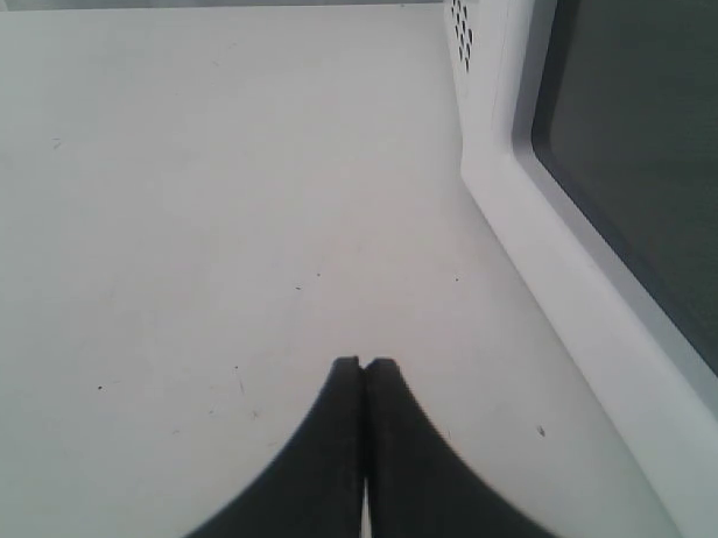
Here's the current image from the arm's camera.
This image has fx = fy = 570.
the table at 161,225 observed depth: 362 mm
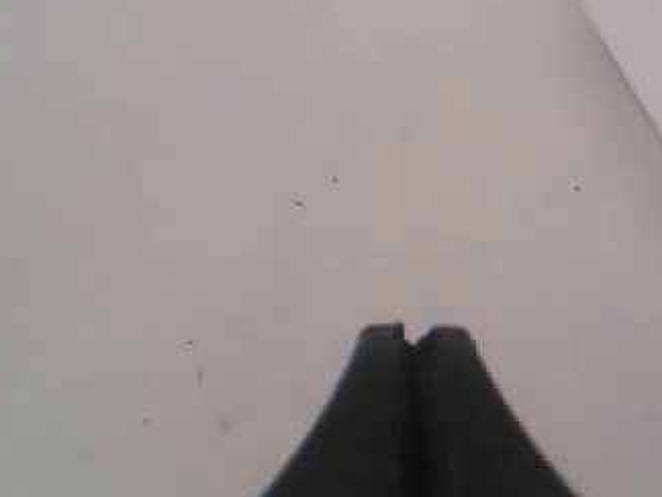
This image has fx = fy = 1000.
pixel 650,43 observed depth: 313 mm
